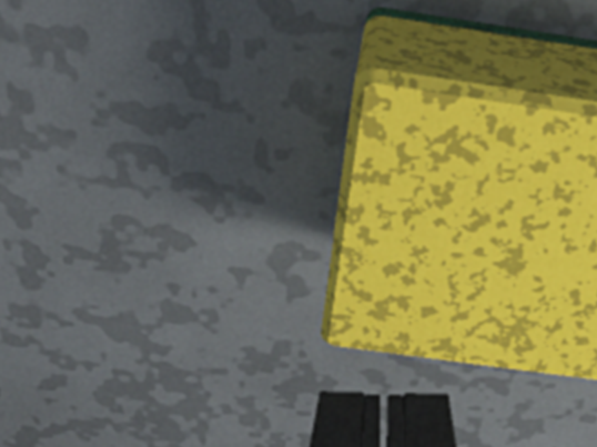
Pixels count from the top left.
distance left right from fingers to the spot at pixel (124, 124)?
left: 2.7 in
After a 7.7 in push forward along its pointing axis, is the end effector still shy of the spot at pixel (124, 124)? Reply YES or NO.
NO
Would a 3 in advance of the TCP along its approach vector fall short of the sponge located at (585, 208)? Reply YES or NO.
NO
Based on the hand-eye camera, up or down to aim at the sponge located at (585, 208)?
up
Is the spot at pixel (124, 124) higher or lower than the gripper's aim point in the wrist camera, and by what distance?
up: 0.5 in
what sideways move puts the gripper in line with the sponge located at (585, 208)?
right: 1.5 in
